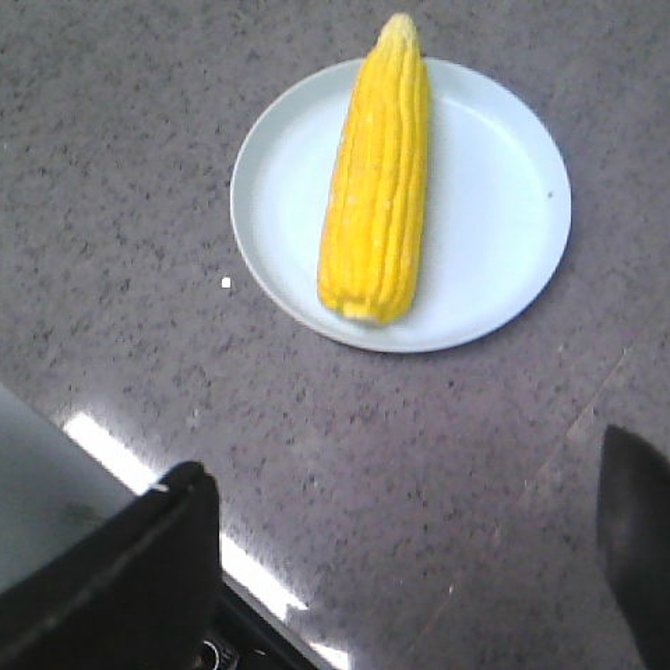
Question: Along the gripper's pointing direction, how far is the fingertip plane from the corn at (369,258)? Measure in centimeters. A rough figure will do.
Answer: 22

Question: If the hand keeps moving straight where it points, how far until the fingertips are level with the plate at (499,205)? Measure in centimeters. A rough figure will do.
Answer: 29

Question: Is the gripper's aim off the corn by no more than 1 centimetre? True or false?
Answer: False

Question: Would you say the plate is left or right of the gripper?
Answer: right

